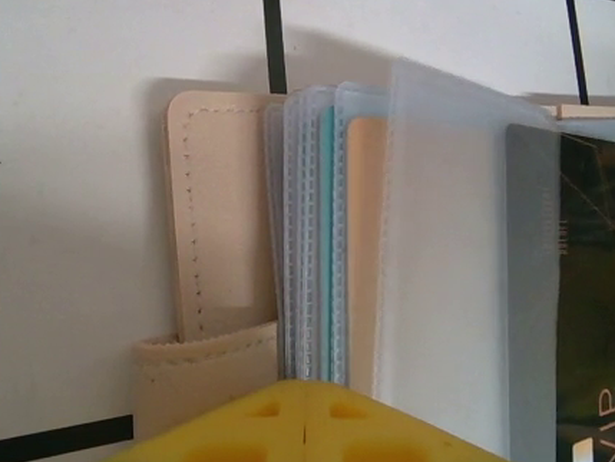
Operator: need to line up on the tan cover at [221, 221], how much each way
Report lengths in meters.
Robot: 0.015 m to the left; 0.022 m up
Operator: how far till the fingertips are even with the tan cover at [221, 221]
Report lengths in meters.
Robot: around 0.024 m
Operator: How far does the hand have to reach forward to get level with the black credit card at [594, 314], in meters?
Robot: around 0.039 m
